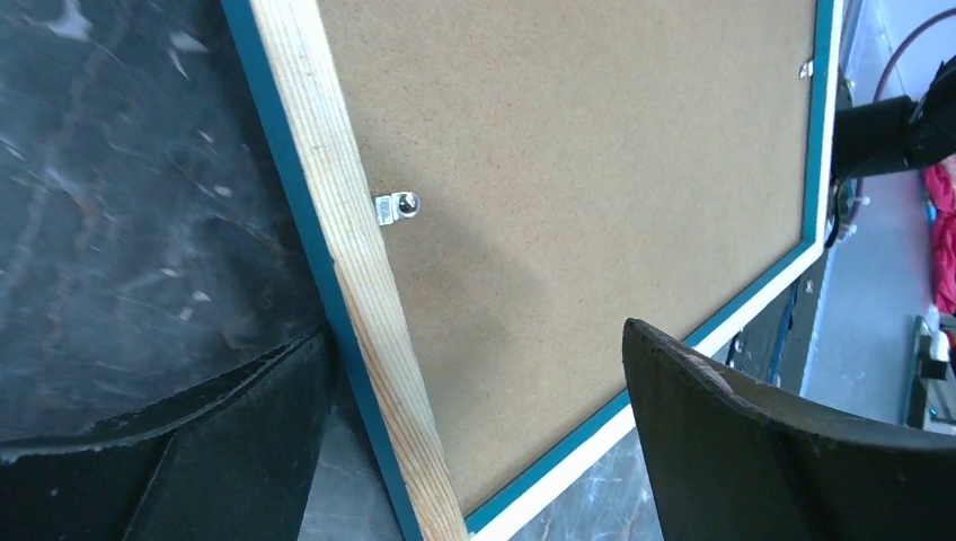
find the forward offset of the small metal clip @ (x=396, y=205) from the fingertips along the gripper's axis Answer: 31 mm
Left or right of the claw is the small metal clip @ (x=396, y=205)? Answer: Left
